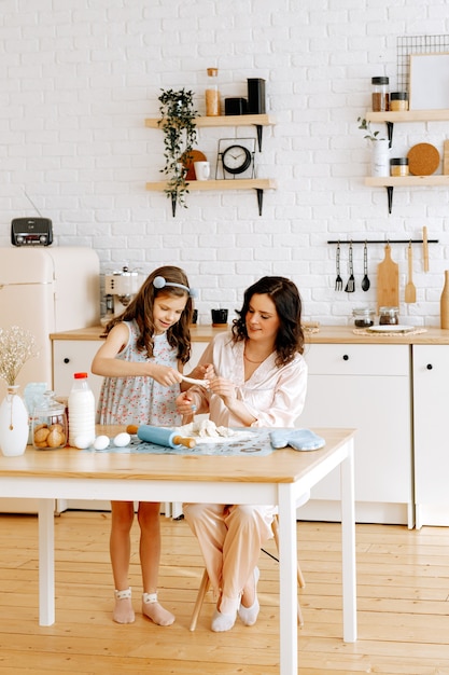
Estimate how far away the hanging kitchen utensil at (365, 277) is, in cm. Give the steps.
Edges: (365, 242), (365, 291)
Real span ≈ 26.0 cm
Span in pixels = 291 - 242 = 49 px
Focal length ≈ 1060 px
Depth = focal length · real span / span in pixels = 1060 · 26.0 / 49 = 562.4 cm
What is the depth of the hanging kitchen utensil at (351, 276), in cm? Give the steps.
Edges: (350, 244), (349, 293)
Real span ≈ 26.0 cm
Span in pixels = √((350 - 349)² + (293 - 244)²) = 49 px
Depth = focal length · real span / span in pixels = 1060 · 26.0 / 49 = 562.4 cm
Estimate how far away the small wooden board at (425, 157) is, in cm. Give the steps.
Edges: (423, 142), (423, 176)
Real span ≈ 17.1 cm
Span in pixels = 176 - 142 = 34 px
Depth = focal length · real span / span in pixels = 1060 · 17.1 / 34 = 533.1 cm
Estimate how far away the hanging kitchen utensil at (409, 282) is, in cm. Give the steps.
Edges: (410, 242), (410, 304)
Real span ≈ 32.2 cm
Span in pixels = 304 - 242 = 62 px
Depth = focal length · real span / span in pixels = 1060 · 32.2 / 62 = 550.5 cm
